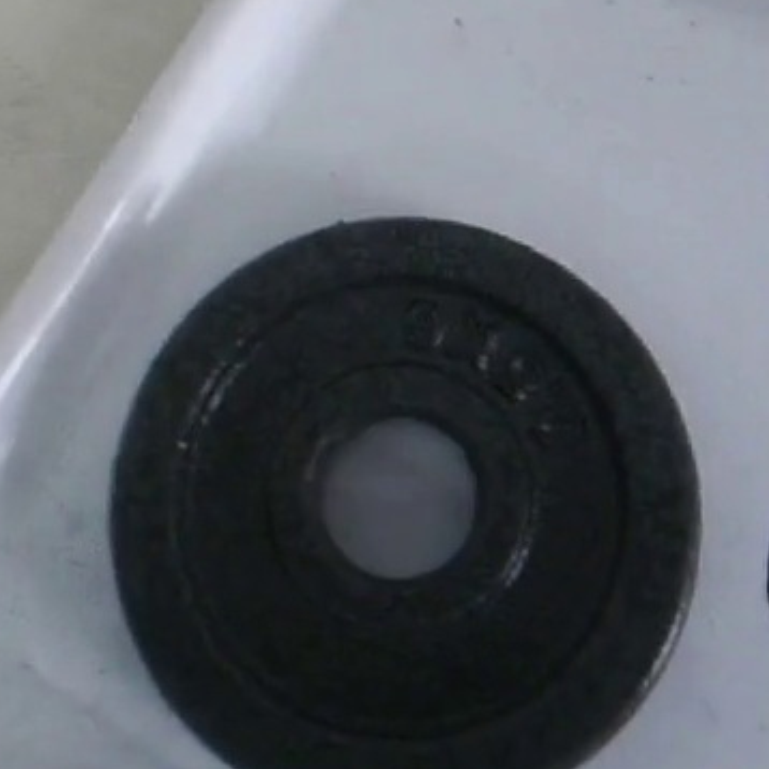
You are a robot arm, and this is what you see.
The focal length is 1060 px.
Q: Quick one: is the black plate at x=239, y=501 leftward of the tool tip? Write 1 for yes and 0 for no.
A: 1
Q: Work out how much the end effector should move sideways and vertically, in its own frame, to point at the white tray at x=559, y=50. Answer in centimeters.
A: Go 4 centimeters right and 4 centimeters up.
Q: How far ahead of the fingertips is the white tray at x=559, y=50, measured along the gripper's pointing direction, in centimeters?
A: Approx. 8 centimeters.
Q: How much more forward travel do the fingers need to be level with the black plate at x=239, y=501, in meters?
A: About 0.03 meters, forward only.
